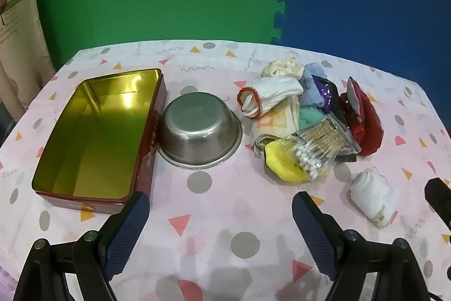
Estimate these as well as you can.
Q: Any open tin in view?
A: Yes.
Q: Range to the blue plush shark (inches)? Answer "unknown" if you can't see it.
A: unknown
